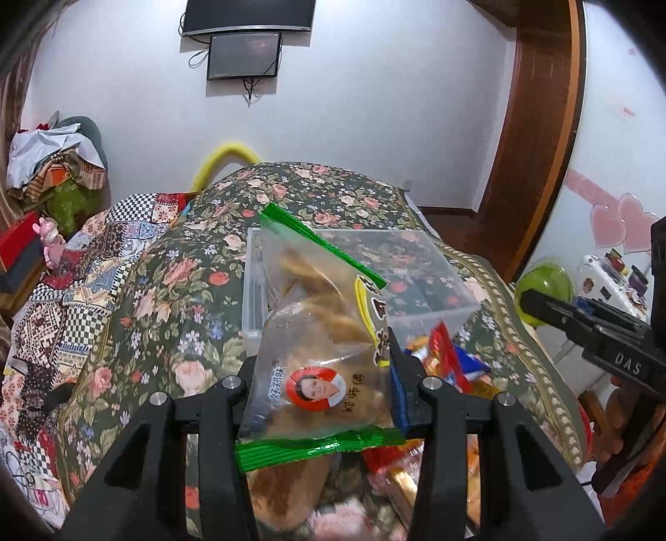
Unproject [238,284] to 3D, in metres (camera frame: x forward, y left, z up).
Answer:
(0.325, 0.127, -0.020)

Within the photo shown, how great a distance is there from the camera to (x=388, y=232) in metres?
0.35

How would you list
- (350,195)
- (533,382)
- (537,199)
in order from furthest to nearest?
(537,199) > (350,195) > (533,382)

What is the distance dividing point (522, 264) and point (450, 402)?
1483 millimetres

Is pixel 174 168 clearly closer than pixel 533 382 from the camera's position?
No

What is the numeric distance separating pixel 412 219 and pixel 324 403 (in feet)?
2.20

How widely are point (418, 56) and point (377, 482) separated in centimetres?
198.0

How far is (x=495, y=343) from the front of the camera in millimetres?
307

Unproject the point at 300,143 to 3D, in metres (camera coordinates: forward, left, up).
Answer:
(1.440, 0.205, 0.771)

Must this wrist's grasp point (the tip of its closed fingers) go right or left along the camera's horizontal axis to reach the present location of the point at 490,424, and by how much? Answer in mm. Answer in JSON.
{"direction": "right", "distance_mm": 49}

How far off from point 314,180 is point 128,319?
615 millimetres

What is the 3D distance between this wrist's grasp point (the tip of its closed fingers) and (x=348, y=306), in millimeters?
50

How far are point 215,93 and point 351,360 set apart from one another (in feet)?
5.15

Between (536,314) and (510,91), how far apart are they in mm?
2398

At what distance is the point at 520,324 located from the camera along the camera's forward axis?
0.34 meters

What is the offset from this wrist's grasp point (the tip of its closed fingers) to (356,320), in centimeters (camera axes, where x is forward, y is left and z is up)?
(-4.8, -0.7, 1.8)

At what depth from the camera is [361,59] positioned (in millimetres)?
1166

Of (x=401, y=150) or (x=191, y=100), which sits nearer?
(x=191, y=100)

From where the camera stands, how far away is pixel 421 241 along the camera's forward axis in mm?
362

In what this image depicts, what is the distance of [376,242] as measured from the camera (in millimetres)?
355

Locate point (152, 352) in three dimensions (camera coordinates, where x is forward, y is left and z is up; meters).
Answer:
(0.242, 0.222, -0.102)

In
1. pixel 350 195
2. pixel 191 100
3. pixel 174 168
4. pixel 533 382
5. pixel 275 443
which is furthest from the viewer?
pixel 174 168

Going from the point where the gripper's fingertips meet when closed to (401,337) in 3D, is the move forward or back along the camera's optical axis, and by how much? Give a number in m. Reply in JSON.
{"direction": "forward", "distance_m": 0.119}

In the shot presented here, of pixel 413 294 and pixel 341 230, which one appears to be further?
pixel 413 294

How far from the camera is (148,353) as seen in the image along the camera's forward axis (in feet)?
0.80

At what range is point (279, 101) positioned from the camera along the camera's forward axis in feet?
4.03

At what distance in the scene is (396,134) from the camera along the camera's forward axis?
61.50 inches
